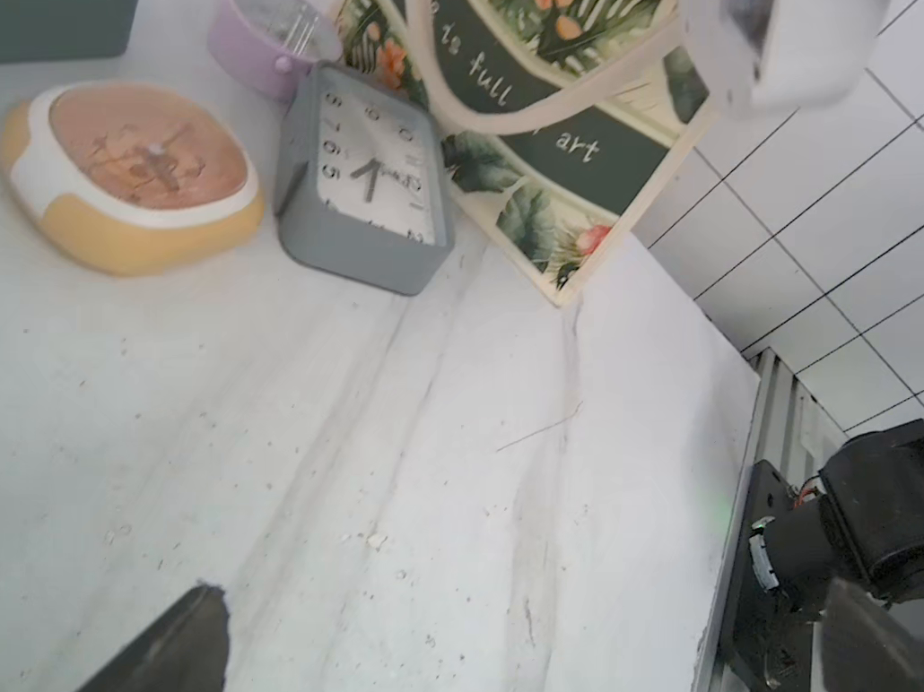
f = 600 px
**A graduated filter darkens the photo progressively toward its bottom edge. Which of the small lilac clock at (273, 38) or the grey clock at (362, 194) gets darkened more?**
The grey clock.

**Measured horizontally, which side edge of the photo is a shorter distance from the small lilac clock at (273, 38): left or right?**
Left.

